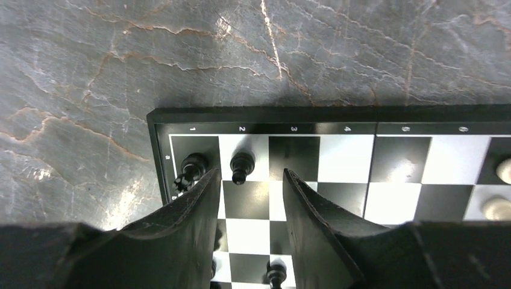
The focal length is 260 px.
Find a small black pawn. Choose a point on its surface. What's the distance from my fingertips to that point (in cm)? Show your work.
Where the fingertips would meet: pixel (250, 175), depth ≈ 14.9 cm
Small black pawn: pixel (241, 162), depth ≈ 16.2 cm
Forward = object depth − fingertip depth = 16.2 − 14.9 = 1.3 cm
Right of the fingertips ≈ -0.6 cm
Down from the fingertips ≈ -0.7 cm
Distance = √(forward² + right² + down²) = √(1.3² + (-0.6)² + (-0.7)²) = 1.6 cm
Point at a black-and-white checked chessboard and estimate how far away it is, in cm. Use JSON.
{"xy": [403, 173], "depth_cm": 16.2}
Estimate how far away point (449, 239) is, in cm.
3.3
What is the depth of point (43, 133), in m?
0.196
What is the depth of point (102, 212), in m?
0.219
